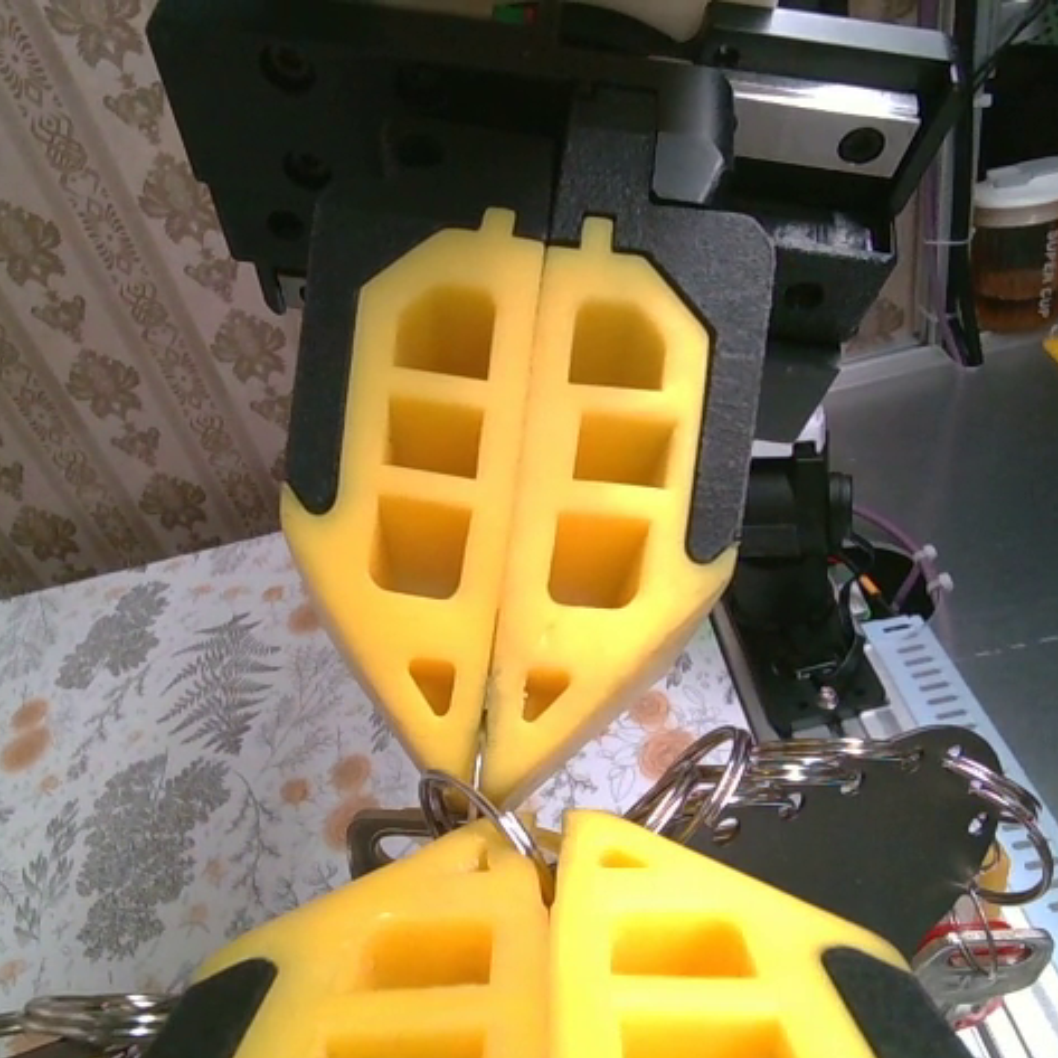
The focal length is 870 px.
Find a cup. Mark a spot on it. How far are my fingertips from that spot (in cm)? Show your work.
Where the fingertips would meet: at (547, 857), depth ≈ 9.4 cm
Cup: at (1027, 202), depth ≈ 72.4 cm
Ahead = object depth - fingertip depth = 72.4 - 9.4 = 63.0 cm
Right of the fingertips ≈ 41.5 cm
Down from the fingertips ≈ -31.6 cm
Total distance = √(ahead² + right² + down²) = √(63.0² + 41.5² + (-31.6)²) = 81.8 cm
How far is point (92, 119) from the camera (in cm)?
66.1
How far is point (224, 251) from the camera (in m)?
0.729
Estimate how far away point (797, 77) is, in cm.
11.6
